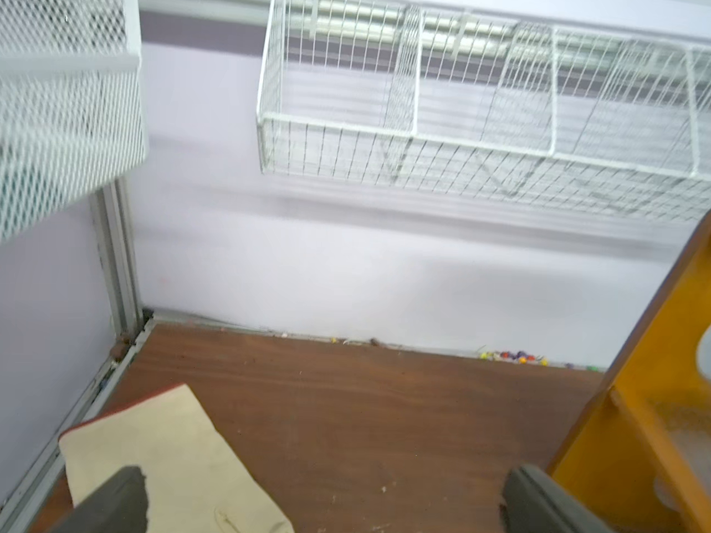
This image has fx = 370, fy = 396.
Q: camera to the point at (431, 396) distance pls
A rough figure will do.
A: roughly 492mm
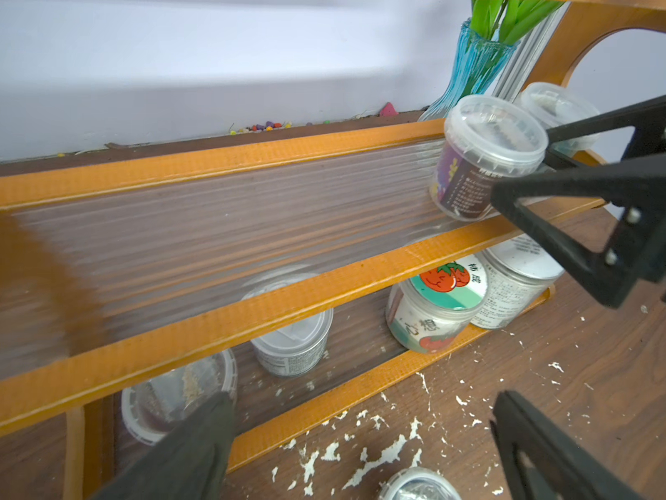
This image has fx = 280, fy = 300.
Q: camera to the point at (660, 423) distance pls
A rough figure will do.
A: roughly 288mm
